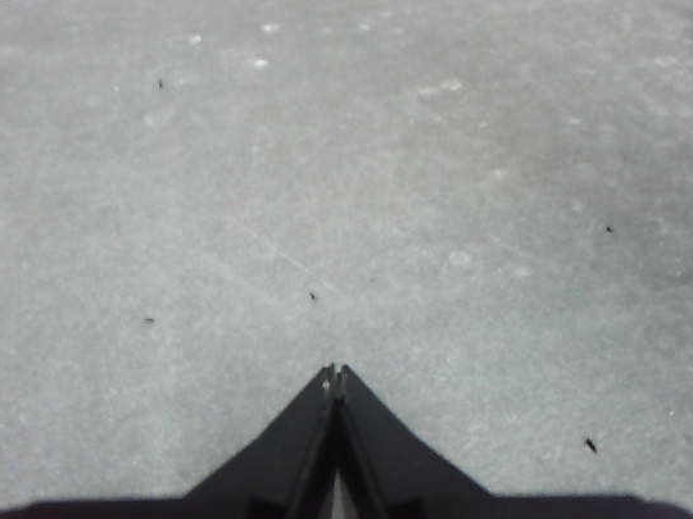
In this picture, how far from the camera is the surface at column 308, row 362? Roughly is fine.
23 cm.
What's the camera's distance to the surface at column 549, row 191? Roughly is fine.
31 cm.
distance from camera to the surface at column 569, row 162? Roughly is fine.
33 cm.
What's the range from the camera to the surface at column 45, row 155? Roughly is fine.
37 cm.
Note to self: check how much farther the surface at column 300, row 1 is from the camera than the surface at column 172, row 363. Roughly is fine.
32 cm.
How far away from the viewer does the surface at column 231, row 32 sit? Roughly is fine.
51 cm.
